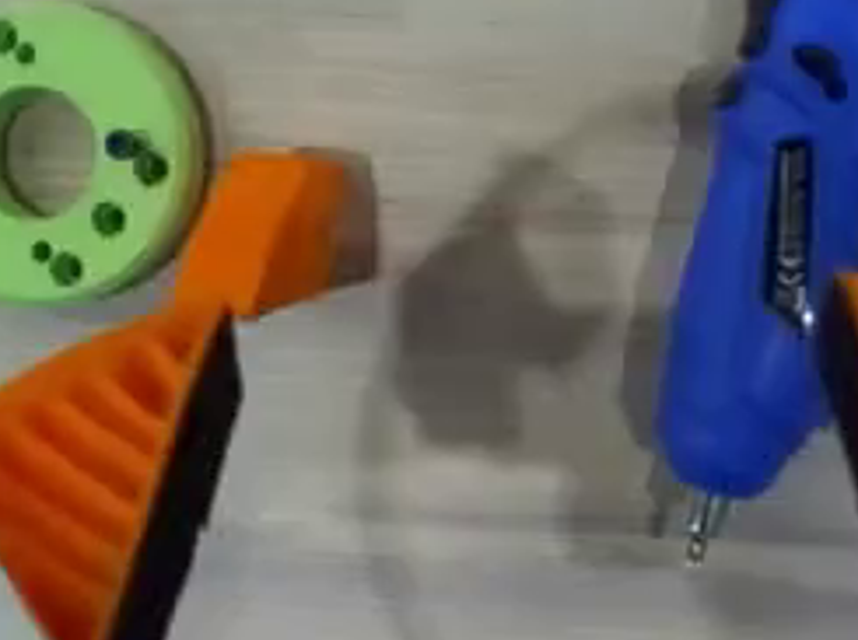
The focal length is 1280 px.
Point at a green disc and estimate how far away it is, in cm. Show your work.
Position in the image: (29, 50)
Edge pixels: (47, 1), (47, 302)
Size in the image = 302 - 1 = 301 px
Real size ≈ 8.6 cm
Depth = focal length · real size / size in the image = 1280 · 8.6 / 301 = 36.6 cm
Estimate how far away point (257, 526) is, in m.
0.386
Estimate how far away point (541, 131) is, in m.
0.374
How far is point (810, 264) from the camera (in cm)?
32.7
